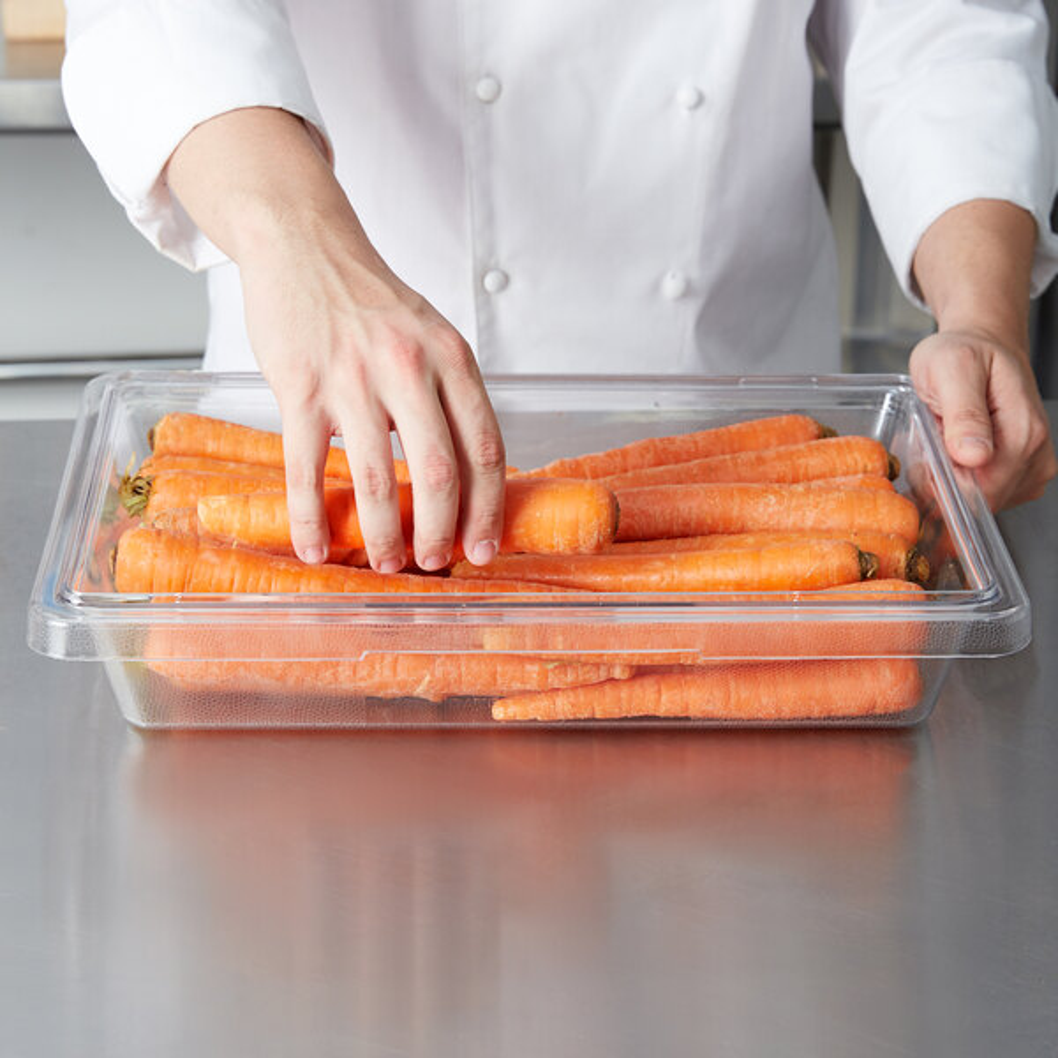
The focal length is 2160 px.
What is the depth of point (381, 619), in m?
0.952
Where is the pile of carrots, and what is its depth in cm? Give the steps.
Location: (565, 554)
Edges: (113, 561), (924, 582)
Size in pixels = sqrt((924 - 113)^2 + (582 - 561)^2) = 811 px
Physical size: about 39.2 cm
Distance from the camera = focal length * physical size / size in pixels = 2160 * 39.2 / 811 = 104.4 cm
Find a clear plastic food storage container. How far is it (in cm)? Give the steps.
Location: (551, 626)
Edges: (36, 591), (1016, 577)
Size in pixels = sqrt((1016 - 36)^2 + (591 - 577)^2) = 980 px
Physical size: about 45.3 cm
Distance from the camera = focal length * physical size / size in pixels = 2160 * 45.3 / 980 = 99.8 cm
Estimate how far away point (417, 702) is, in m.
1.013
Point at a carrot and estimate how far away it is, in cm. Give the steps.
Location: (388, 674)
Edges: (156, 670), (632, 670)
Size in pixels = 632 - 156 = 476 px
Physical size: about 21.8 cm
Distance from the camera = focal length * physical size / size in pixels = 2160 * 21.8 / 476 = 98.9 cm
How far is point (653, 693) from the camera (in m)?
1.006
